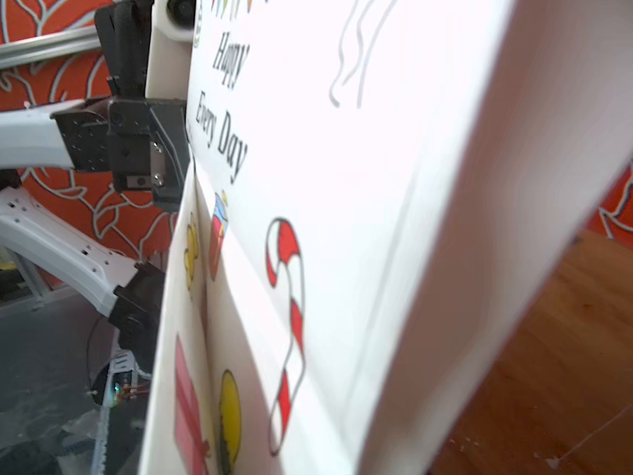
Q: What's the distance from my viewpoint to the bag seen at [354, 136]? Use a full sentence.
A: The camera's distance to the bag seen at [354, 136] comes out to 2.1 inches.
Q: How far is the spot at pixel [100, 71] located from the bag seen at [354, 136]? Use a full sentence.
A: Taking depth into account, the spot at pixel [100, 71] and the bag seen at [354, 136] are 28.1 inches apart.
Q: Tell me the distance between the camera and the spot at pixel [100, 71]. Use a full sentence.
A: The camera is separated from the spot at pixel [100, 71] by 23.5 inches.
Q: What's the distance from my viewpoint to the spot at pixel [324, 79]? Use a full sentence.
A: Judging by eye, the spot at pixel [324, 79] is 2.4 inches from the camera.
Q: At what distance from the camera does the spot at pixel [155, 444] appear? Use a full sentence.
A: The range from the camera to the spot at pixel [155, 444] is 2.4 inches.
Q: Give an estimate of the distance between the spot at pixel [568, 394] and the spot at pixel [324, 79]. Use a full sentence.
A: The Euclidean distance from the spot at pixel [568, 394] to the spot at pixel [324, 79] measures 21.0 inches.
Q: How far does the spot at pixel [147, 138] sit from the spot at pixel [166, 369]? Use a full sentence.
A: Measured in 3D, the distance from the spot at pixel [166, 369] to the spot at pixel [147, 138] is 7.8 inches.
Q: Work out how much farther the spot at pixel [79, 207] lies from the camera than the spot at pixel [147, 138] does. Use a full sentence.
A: With the spot at pixel [147, 138] set to zero depth, the spot at pixel [79, 207] sits at 18.0 inches.
